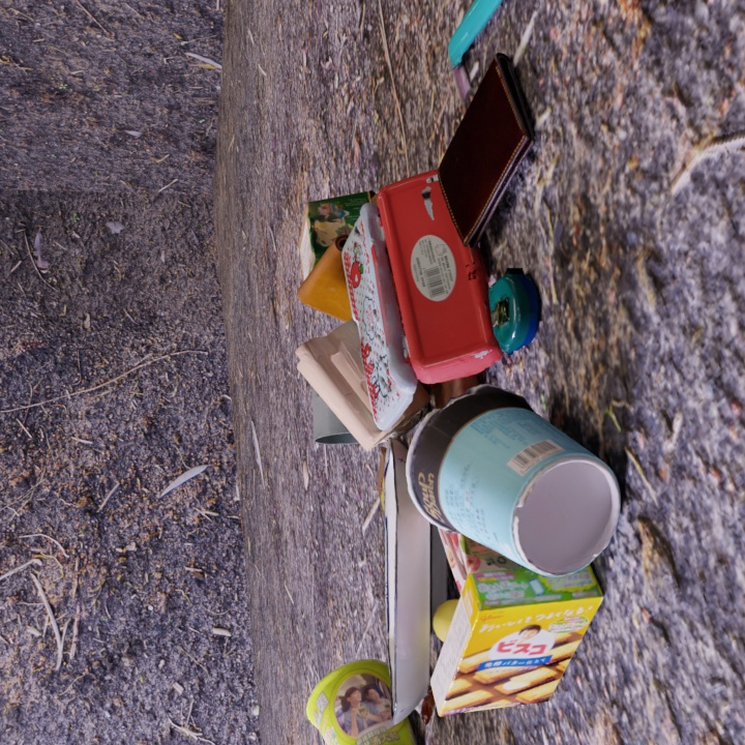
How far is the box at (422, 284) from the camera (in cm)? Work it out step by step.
Edge pixels: (435, 171), (381, 429)
Actual size ≈ 22.4 cm
Size in pixels = √((435 − 381)² + (429 − 171)²) = 264 px
Focal length ≈ 950 px
Depth = focal length × actual size ÷ size in pixels = 950 × 22.4 ÷ 264 = 80.6 cm
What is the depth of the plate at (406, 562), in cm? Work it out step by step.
Edge pixels: (396, 438), (409, 714)
Actual size ≈ 25.9 cm
Size in pixels = √((409 − 396)² + (714 − 438)²) = 276 px
Depth = focal length × actual size ÷ size in pixels = 950 × 25.9 ÷ 276 = 89.1 cm
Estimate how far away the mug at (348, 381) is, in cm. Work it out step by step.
Edge pixels: (319, 337), (400, 428)
Actual size ≈ 11.2 cm
Size in pixels = √((400 − 319)² + (428 − 337)²) = 122 px
Depth = focal length × actual size ÷ size in pixels = 950 × 11.2 ÷ 122 = 87.2 cm
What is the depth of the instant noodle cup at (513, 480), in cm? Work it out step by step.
Edge pixels: (413, 432), (616, 525)
Actual size ≈ 14.5 cm
Size in pixels = √((616 − 413)² + (525 − 432)²) = 223 px
Depth = focal length × actual size ÷ size in pixels = 950 × 14.5 ÷ 223 = 61.8 cm
